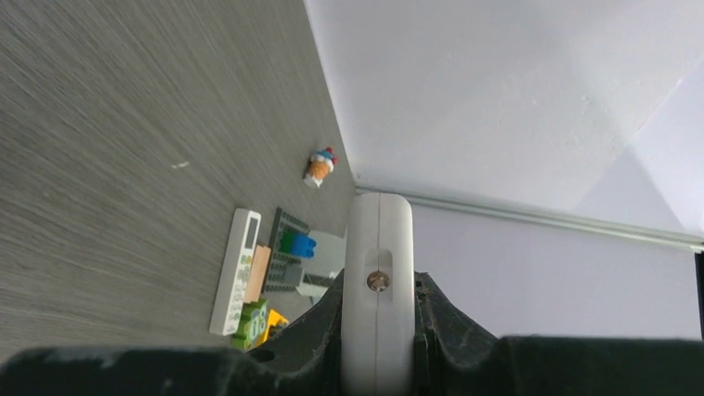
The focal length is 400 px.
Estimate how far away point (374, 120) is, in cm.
85.3
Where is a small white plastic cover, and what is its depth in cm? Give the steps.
Position in the image: (378, 312)
Edge pixels: (343, 310), (413, 310)
Apparent size = 413 − 343 = 70 px
Actual size ≈ 1.7 cm
Distance from the camera = focal length × actual size ÷ apparent size = 400 × 1.7 ÷ 70 = 9.7 cm
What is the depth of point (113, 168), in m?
0.294
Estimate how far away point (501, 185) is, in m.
1.002
